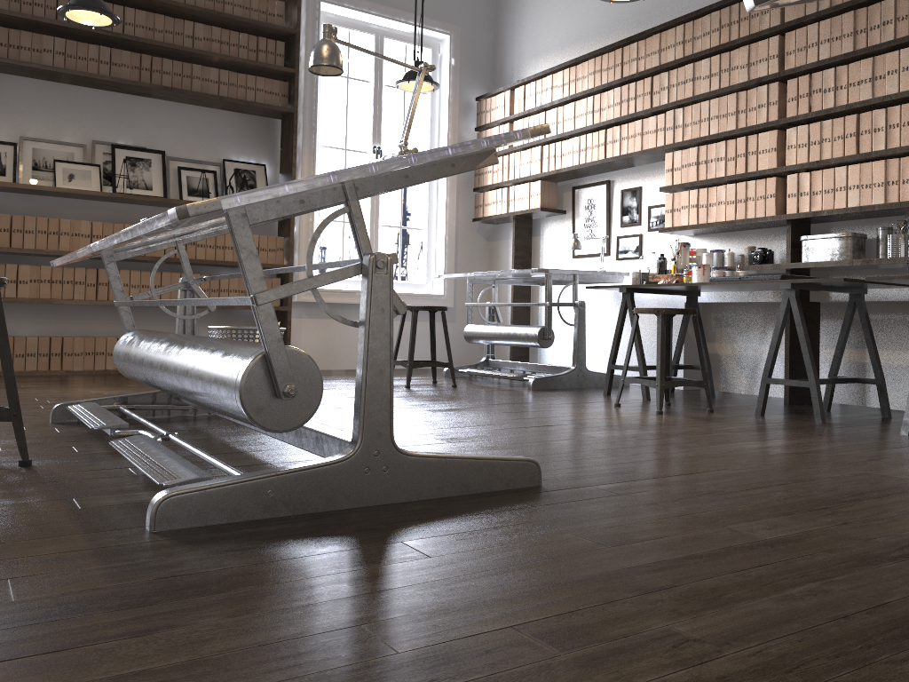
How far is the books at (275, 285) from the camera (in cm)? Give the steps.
Endpoints: (276, 277), (276, 307)
Real span ≈ 23.6 cm
Span in pixels = 307 - 277 = 30 px
Focal length ≈ 790 px
Distance from the camera = focal length · real span / span in pixels = 790 · 23.6 / 30 = 621.5 cm
